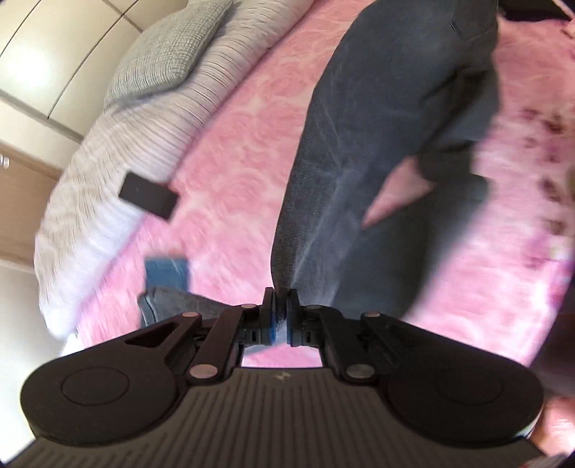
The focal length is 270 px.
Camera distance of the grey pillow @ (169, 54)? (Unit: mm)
roughly 548 millimeters
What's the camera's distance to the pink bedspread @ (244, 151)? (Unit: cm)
roughly 54.5 centimeters
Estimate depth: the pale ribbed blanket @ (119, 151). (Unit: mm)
roughly 603 millimeters
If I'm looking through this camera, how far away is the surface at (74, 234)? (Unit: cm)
roughly 59.5 centimeters
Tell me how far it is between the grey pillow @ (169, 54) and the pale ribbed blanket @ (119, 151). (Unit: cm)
roughly 29.8 centimeters
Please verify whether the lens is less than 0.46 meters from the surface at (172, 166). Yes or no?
no
